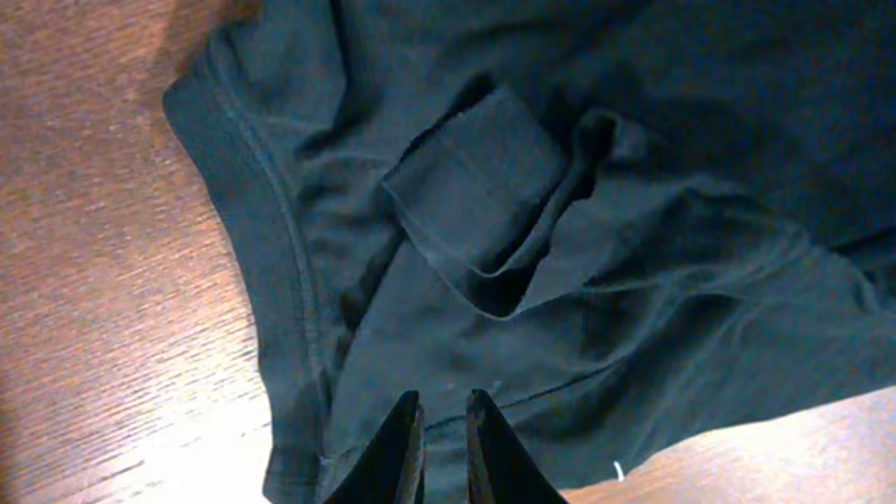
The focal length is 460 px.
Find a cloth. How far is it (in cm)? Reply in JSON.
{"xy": [539, 188], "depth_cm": 15.2}
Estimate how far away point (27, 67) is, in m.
0.120
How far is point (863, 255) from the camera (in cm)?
18.3
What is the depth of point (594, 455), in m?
0.191
